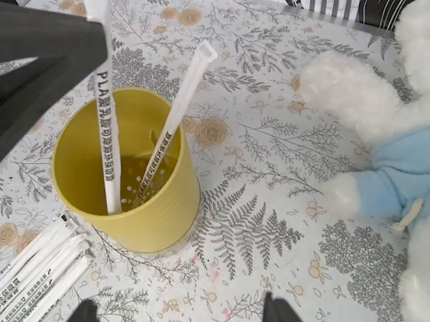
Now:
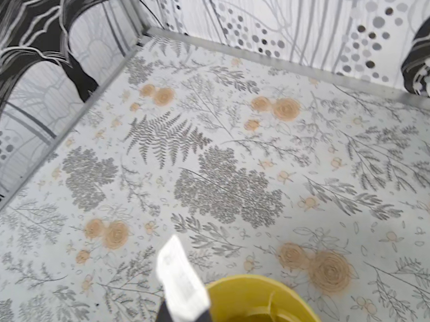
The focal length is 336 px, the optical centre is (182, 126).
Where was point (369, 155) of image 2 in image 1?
[251, 48]
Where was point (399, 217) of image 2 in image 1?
[267, 90]
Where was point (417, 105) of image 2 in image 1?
[293, 13]
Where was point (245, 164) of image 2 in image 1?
[151, 60]
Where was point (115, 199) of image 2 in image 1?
hidden
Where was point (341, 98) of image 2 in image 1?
[235, 8]
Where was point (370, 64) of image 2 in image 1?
out of view
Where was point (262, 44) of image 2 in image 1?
out of view
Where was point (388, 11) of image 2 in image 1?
out of view
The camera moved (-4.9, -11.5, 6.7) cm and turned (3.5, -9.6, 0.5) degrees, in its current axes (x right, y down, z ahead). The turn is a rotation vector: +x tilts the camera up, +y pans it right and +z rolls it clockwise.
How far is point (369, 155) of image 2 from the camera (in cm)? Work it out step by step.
In image 1: (251, 48)
Lens distortion: small, but non-square pixels can throw off triangulation
Depth ≈ 42.7 cm
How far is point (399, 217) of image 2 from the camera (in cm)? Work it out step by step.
In image 1: (267, 90)
Lens distortion: small, but non-square pixels can throw off triangulation
Depth ≈ 37.8 cm
